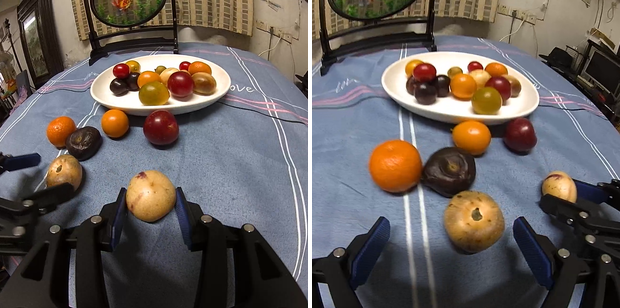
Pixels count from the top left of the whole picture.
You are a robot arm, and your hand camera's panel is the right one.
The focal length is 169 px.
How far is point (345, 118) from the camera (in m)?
0.20
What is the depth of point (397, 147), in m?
0.13
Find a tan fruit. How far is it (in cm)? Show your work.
Location: (473, 221)
Endpoints: (446, 232), (500, 208)
Span in pixels = √((500 − 446)² + (232 − 208)²) = 59 px
Actual span ≈ 4.2 cm
Depth = focal length × actual span ÷ span in pixels = 169 × 4.2 ÷ 59 = 12.0 cm
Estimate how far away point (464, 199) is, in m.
0.12
